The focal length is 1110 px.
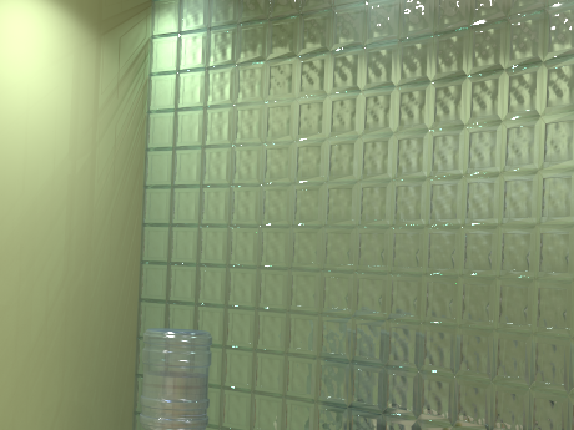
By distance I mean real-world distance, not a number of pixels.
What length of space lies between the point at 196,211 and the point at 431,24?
1581 mm

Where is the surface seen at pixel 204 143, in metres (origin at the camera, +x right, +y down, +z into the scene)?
(-0.42, -0.36, 5.61)

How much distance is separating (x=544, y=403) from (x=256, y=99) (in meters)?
2.11

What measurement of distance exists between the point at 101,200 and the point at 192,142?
21.7 inches

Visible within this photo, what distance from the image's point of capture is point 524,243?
13.9ft

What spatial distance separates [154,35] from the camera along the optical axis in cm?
585

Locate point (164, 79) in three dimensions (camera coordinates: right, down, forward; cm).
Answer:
(-65, -71, 580)

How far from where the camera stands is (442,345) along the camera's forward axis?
454cm

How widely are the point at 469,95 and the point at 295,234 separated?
112 centimetres

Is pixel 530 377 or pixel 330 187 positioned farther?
pixel 330 187

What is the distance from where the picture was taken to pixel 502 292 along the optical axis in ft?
14.1

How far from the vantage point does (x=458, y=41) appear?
4592mm

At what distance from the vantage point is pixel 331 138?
5087 mm

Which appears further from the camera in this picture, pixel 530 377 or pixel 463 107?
pixel 463 107

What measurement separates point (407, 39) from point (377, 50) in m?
0.17

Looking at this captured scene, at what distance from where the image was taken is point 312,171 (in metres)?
5.15

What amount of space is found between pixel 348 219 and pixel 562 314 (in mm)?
1218

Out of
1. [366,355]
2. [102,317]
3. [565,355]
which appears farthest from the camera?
[102,317]

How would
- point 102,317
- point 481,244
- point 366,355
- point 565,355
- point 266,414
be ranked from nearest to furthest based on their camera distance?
point 565,355
point 481,244
point 366,355
point 266,414
point 102,317

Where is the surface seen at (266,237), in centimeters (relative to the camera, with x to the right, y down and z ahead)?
(-10, 11, 532)

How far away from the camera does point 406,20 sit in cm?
483

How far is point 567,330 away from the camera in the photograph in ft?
13.2
